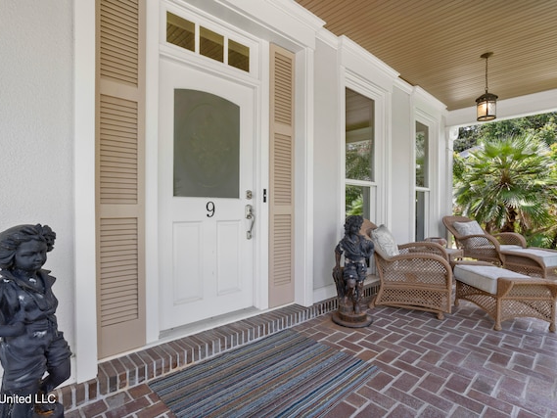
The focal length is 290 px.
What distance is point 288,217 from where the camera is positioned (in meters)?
2.91

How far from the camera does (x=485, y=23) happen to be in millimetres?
2984

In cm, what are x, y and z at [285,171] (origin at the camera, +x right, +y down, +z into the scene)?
(7, -36, 288)

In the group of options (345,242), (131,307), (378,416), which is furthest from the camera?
(345,242)

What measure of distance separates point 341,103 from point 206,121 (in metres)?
1.63

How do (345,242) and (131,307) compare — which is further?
(345,242)

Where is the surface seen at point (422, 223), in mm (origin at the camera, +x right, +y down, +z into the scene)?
(2589, 262, 5257)

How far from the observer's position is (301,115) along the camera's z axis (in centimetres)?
289

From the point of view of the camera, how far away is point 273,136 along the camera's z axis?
2764mm

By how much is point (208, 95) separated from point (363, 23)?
1.80m

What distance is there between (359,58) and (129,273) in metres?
3.36

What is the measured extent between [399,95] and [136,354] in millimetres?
4486

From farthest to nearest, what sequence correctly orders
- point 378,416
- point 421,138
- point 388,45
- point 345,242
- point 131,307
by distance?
point 421,138 → point 388,45 → point 345,242 → point 131,307 → point 378,416

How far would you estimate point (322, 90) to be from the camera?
3108mm

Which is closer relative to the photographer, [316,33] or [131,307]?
[131,307]

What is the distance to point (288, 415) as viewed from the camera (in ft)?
5.09

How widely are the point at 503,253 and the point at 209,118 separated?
4.34m

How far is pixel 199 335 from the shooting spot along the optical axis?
2.20 metres

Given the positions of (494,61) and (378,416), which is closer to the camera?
(378,416)

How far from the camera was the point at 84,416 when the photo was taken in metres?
1.53

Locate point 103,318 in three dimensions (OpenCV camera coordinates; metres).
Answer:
(-1.07, 0.67, 1.82)

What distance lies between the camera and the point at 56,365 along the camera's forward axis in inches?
45.5

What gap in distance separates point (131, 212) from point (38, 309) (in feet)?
2.91
